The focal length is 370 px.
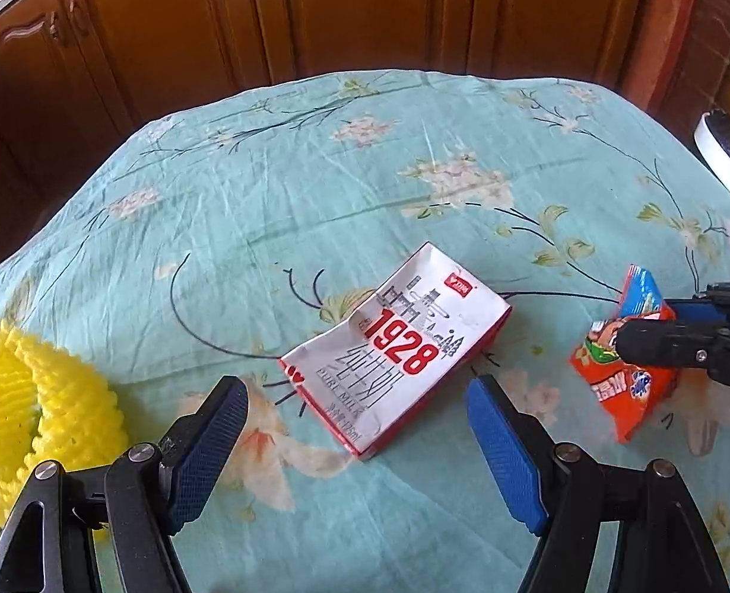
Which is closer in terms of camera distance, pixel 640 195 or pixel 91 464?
pixel 91 464

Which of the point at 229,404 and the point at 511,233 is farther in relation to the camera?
the point at 511,233

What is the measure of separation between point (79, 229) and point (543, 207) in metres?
0.335

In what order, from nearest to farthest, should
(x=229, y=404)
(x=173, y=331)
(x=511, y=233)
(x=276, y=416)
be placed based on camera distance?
1. (x=229, y=404)
2. (x=276, y=416)
3. (x=173, y=331)
4. (x=511, y=233)

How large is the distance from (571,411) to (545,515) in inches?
4.07

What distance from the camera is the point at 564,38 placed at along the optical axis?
614 mm

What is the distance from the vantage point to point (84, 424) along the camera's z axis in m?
0.106

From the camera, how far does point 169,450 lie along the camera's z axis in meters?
0.073

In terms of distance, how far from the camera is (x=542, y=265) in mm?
188

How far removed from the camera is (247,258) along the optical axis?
0.196 metres

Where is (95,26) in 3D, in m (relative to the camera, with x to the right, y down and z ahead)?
(-0.606, -0.605, 0.481)

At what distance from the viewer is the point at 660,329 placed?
0.345 ft

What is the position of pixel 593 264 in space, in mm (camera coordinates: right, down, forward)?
(136, -18, 188)

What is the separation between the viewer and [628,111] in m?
0.290

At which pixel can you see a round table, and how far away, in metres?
(311, 204), 0.216 metres

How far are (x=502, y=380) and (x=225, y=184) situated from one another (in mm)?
210

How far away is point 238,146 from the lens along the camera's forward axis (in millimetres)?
350

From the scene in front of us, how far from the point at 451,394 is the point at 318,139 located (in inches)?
7.97
